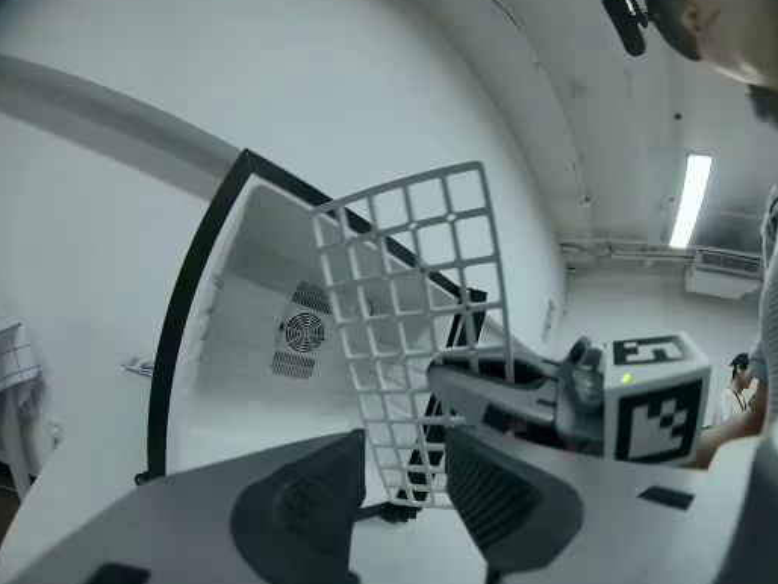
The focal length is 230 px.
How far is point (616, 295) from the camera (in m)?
2.767
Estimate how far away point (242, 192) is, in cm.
18.8
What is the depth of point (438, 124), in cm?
107.3
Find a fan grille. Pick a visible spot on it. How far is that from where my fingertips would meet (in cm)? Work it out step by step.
Where the fingertips would meet: at (421, 423), depth ≈ 11.0 cm
Fan grille: at (303, 335), depth ≈ 44.5 cm
Ahead = object depth - fingertip depth = 44.5 - 11.0 = 33.5 cm
Right of the fingertips ≈ -21.7 cm
Down from the fingertips ≈ -2.0 cm
Straight-line distance = √(ahead² + right² + down²) = √(33.5² + (-21.7)² + (-2.0)²) = 40.0 cm
